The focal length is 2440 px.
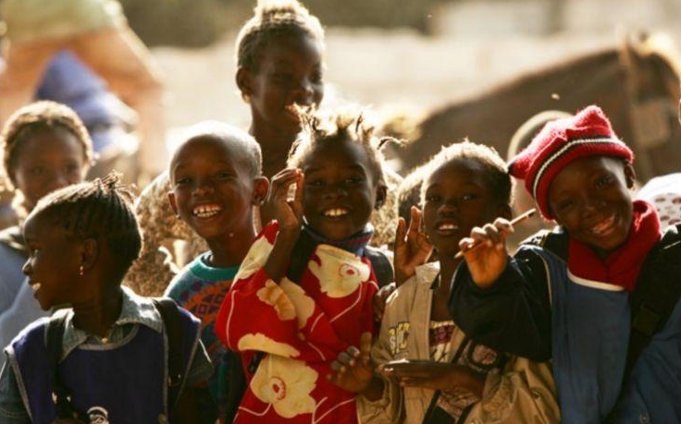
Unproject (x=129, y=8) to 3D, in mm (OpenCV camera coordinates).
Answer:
(-3349, -3225, 38583)

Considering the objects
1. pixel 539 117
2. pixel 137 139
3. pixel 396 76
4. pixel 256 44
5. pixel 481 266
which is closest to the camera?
pixel 481 266

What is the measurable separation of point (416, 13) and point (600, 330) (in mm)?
33731

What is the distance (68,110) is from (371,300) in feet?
10.3

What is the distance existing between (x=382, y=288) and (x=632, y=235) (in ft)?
3.10

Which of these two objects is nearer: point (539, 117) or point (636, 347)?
point (636, 347)

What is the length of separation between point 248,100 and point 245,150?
1.45 metres

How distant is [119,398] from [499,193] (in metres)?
1.28

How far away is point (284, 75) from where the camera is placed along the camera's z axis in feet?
29.8

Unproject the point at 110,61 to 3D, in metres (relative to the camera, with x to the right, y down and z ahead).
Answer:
(-1.67, -1.10, 17.73)

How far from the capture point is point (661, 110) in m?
16.1

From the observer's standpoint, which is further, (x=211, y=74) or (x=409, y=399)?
(x=211, y=74)

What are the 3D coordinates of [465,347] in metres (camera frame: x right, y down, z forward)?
(0.36, 0.39, 6.93)

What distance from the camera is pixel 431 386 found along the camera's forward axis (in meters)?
6.75

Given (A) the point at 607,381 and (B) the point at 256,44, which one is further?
(B) the point at 256,44

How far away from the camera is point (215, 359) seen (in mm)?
7654

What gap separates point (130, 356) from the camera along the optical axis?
23.0 feet

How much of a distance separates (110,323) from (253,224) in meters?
1.13

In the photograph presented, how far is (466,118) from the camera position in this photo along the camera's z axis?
18.0 meters

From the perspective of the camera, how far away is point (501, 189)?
23.8ft

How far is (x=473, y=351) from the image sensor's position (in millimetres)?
6914

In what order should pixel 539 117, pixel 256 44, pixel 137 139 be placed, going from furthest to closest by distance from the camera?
pixel 137 139, pixel 539 117, pixel 256 44

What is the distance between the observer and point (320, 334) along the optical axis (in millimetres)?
7123
